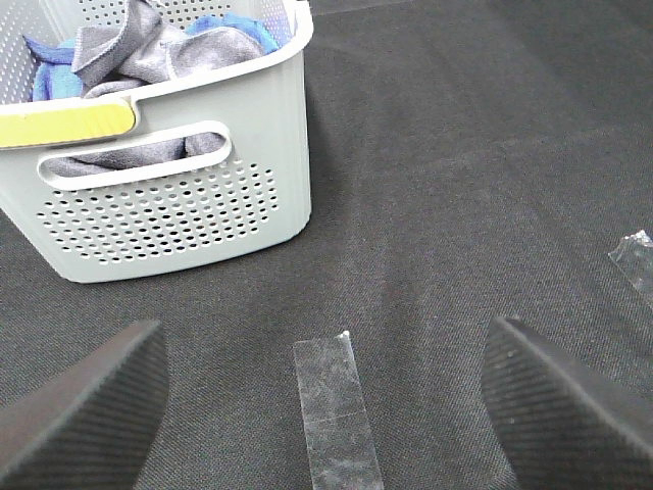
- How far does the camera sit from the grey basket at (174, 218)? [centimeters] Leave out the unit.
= 38.2
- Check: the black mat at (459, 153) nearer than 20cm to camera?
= No
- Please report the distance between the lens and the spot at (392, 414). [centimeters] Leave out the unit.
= 35.4
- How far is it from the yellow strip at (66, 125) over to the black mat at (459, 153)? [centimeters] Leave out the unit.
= 37.0
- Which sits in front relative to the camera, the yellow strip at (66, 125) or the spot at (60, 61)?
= yellow strip at (66, 125)
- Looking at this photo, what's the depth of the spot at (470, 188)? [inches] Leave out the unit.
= 19.3
